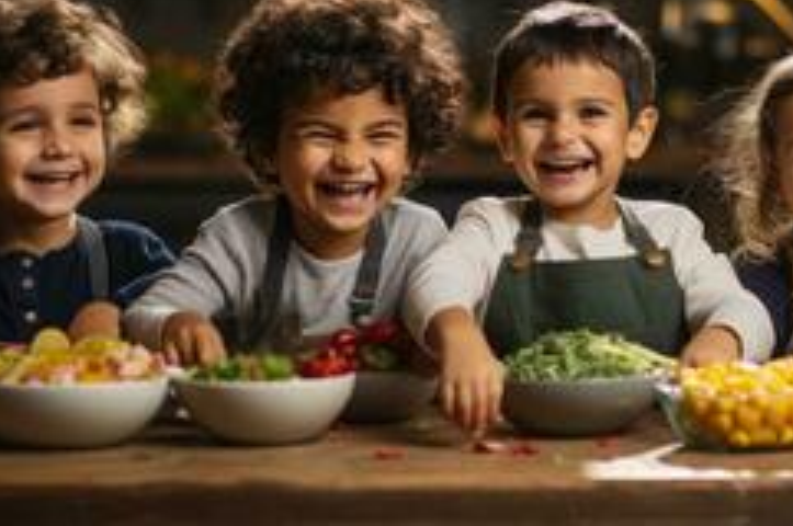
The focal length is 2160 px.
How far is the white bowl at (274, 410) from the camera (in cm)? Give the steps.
Endpoints: (174, 393), (352, 392)
True size: about 18.9 cm
Apparent size = sqrt((352 - 174)^2 + (393 - 392)^2) = 178 px
Distance = focal length * true size / apparent size = 2160 * 18.9 / 178 = 229.3 cm
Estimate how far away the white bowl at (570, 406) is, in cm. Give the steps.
Endpoints: (501, 407), (655, 403)
True size: about 16.9 cm
Apparent size = sqrt((655 - 501)^2 + (407 - 403)^2) = 154 px
Distance = focal length * true size / apparent size = 2160 * 16.9 / 154 = 237.0 cm
